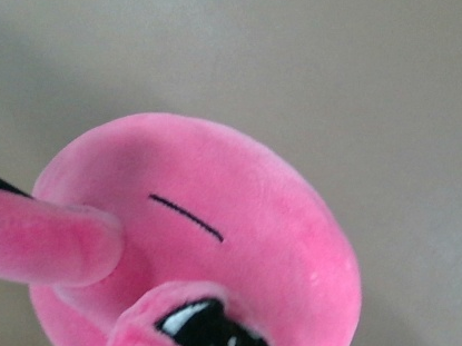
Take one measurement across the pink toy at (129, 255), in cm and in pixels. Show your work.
Physical size ≈ 17.0 cm
Endpoints: (49, 337), (247, 137)
Apparent size = √((247 − 49)² + (337 − 137)²) = 281 px
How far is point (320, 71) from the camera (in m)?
0.524
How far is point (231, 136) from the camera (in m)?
0.238
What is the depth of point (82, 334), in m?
0.250
